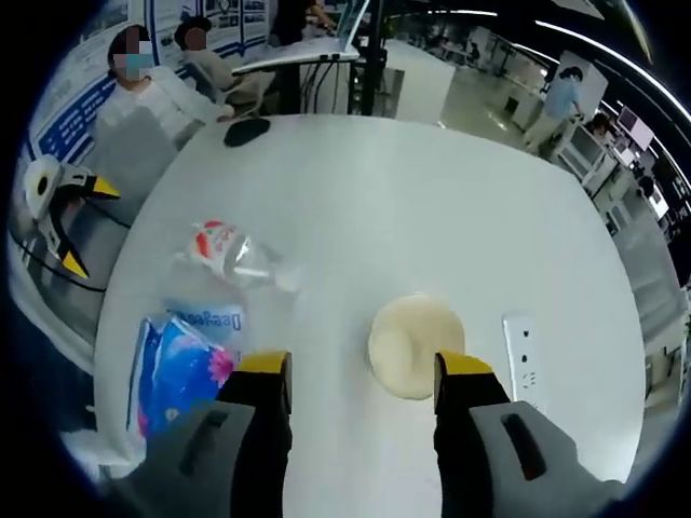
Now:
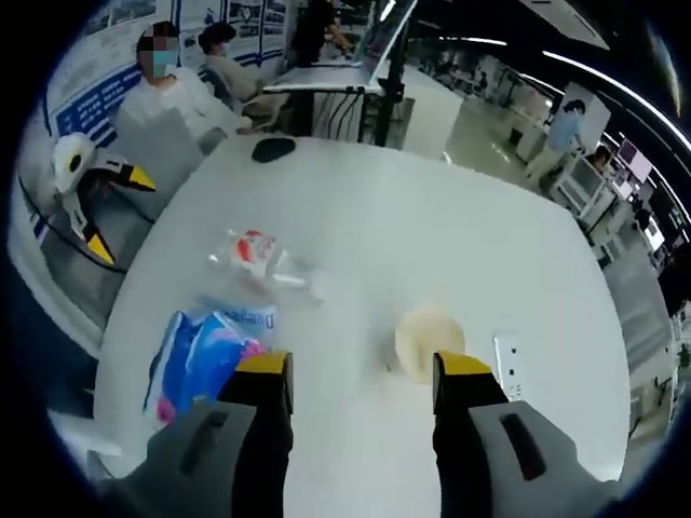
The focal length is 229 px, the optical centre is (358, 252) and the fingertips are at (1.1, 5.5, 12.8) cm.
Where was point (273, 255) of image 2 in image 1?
[231, 247]
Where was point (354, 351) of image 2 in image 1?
[333, 350]
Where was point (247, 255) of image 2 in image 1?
[206, 249]
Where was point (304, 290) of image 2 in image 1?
[270, 284]
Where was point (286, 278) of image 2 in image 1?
[250, 272]
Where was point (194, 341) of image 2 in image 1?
[158, 352]
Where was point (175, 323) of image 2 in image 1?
[144, 332]
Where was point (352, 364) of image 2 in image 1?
[331, 366]
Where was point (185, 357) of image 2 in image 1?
[152, 370]
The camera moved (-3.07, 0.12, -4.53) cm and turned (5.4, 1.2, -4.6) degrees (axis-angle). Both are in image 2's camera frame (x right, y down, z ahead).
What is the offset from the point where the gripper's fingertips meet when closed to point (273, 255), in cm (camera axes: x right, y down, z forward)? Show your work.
In image 1: (231, 247)
Lens distortion: too large to triangulate
Estimated depth ≈ 23.1 cm
Right of the camera ≈ -8.9 cm
Down from the camera ≈ 0.3 cm
From the fingertips = (right, down, depth) - fingertips = (-8.9, 0.3, 23.1) - (1.1, 5.5, 12.8) = (-10.0, -5.2, 10.3) cm
Between the fingers? no
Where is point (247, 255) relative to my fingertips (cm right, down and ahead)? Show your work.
In image 1: (206, 249)
Lens distortion: too large to triangulate
Estimated depth ≈ 22.5 cm
Right of the camera ≈ -11.8 cm
Down from the camera ≈ 0.3 cm
From the fingertips = (right, down, depth) - fingertips = (-11.8, 0.3, 22.5) - (1.1, 5.5, 12.8) = (-12.9, -5.2, 9.7) cm
Between the fingers? no
